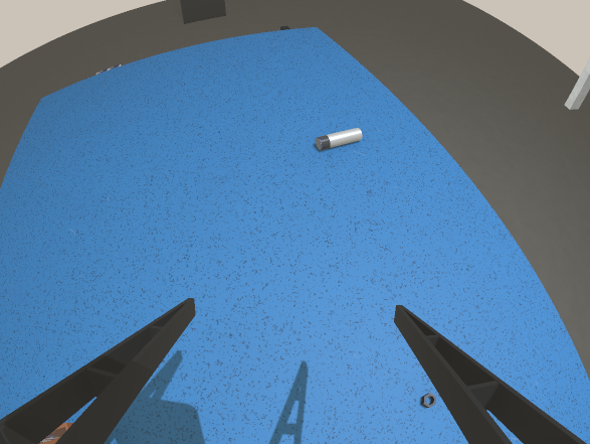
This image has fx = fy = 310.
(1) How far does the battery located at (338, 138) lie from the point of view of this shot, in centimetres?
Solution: 30.8 cm
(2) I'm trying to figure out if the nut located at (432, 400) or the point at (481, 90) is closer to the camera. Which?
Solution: the nut located at (432, 400)
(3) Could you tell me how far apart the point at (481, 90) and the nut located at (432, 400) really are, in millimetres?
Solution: 2191 mm
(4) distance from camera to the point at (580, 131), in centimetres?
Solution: 157.4 cm
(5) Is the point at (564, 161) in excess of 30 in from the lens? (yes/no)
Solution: yes
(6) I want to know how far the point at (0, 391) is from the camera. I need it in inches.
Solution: 6.0 in
